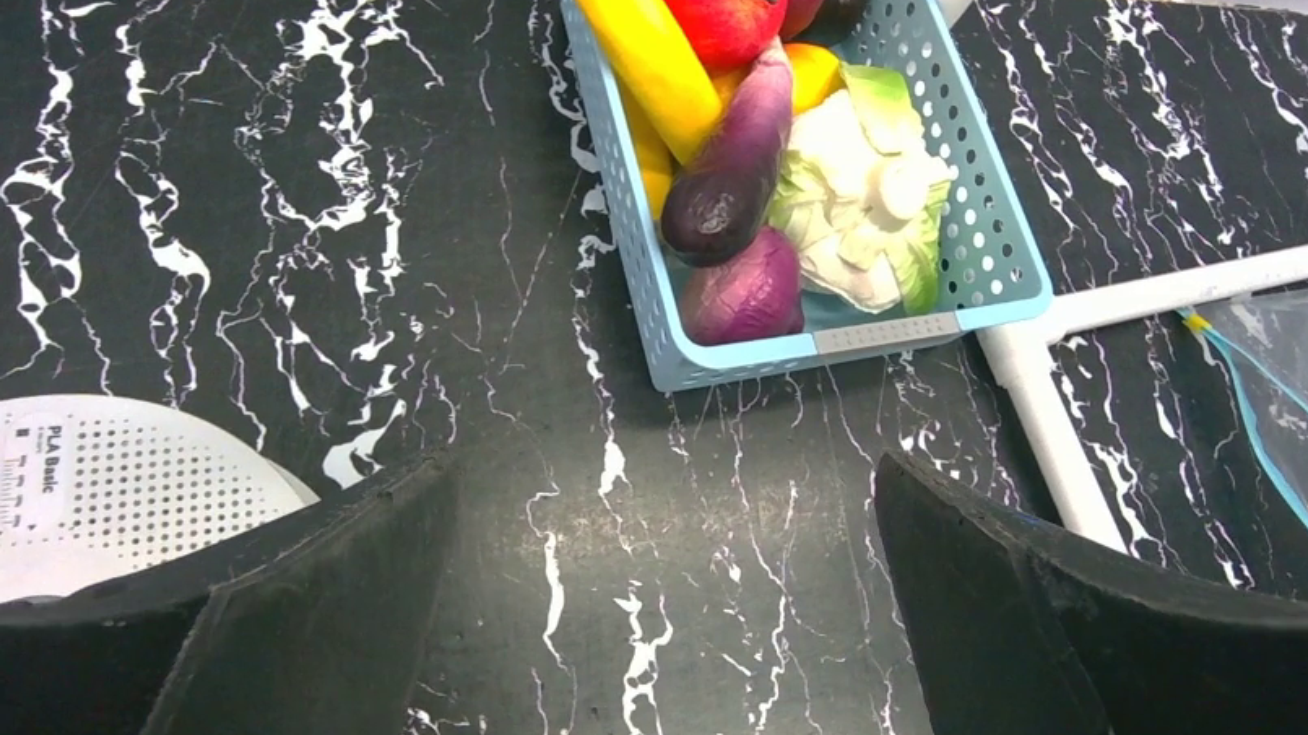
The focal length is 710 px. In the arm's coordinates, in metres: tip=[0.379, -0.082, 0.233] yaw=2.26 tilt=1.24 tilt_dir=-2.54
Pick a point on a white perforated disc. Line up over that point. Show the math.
White perforated disc: pixel (132, 482)
Going straight down, the gripper lands at: (566, 563)
Gap right in the image ≈ -0.167 m
Gap up in the image ≈ 0.018 m
Image right, in the arm's axes = (cos(yaw), sin(yaw)) = (cos(2.26), sin(2.26)) = (-0.636, 0.772)
Image up, in the arm's axes = (-sin(yaw), cos(yaw)) = (-0.772, -0.636)
Move = gap right · image right + gap up · image up = -0.167 · (-0.636, 0.772) + 0.018 · (-0.772, -0.636) = (0.092, -0.140) m
New position = tip + move = (0.379, -0.082) + (0.092, -0.140) = (0.471, -0.222) m
Length of the move = √(0.092² + (-0.140)²) = 0.168 m
Lined up to begin with (within 0.02 m)? 0.168 ≥ 0.02, so no
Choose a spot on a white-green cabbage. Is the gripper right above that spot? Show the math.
White-green cabbage: pixel (853, 187)
Going straight down, the gripper lands at: (566, 563)
Gap right in the image ≈ 0.127 m
Gap up in the image ≈ 0.181 m
Image right, in the arm's axes = (cos(yaw), sin(yaw)) = (cos(2.26), sin(2.26)) = (-0.636, 0.772)
Image up, in the arm's axes = (-sin(yaw), cos(yaw)) = (-0.772, -0.636)
Move = gap right · image right + gap up · image up = 0.127 · (-0.636, 0.772) + 0.181 · (-0.772, -0.636) = (-0.221, -0.017) m
New position = tip + move = (0.379, -0.082) + (-0.221, -0.017) = (0.158, -0.099) m
Length of the move = √((-0.221)² + (-0.017)²) = 0.222 m
Lined up (within 0.02 m)? 0.222 ≥ 0.02, so no
